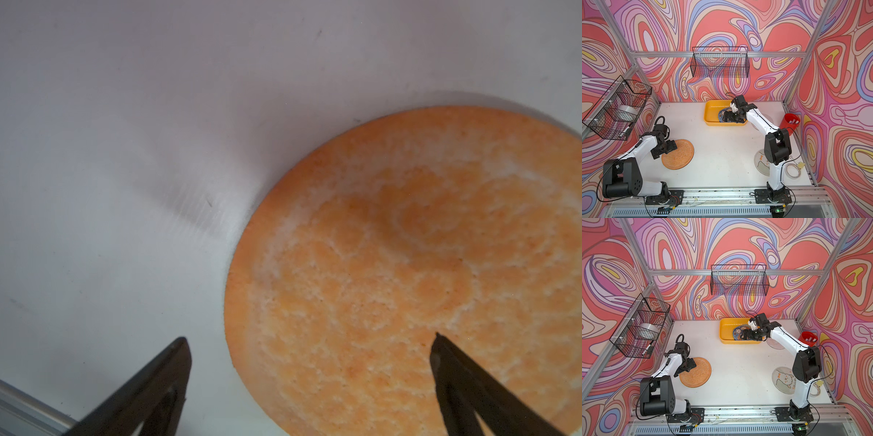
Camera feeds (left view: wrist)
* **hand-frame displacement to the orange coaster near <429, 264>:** right: 6.1 centimeters / up: 1.3 centimeters / forward: 3.5 centimeters
